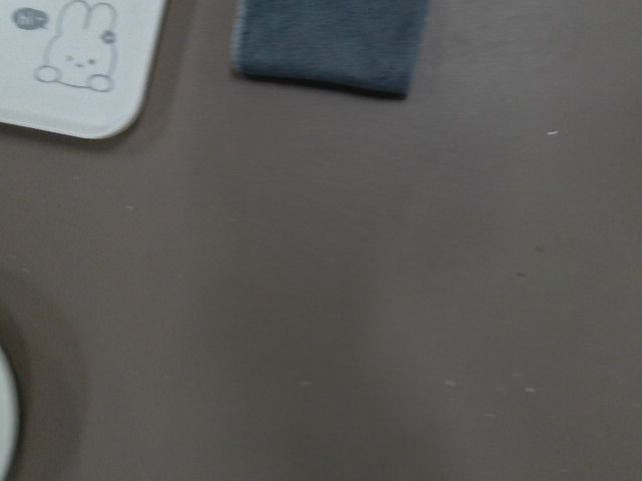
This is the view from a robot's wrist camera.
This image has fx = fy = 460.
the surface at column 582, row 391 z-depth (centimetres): 29.1
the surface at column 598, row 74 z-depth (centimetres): 29.3
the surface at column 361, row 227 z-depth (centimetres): 30.7
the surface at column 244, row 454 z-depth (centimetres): 31.4
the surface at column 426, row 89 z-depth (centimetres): 30.4
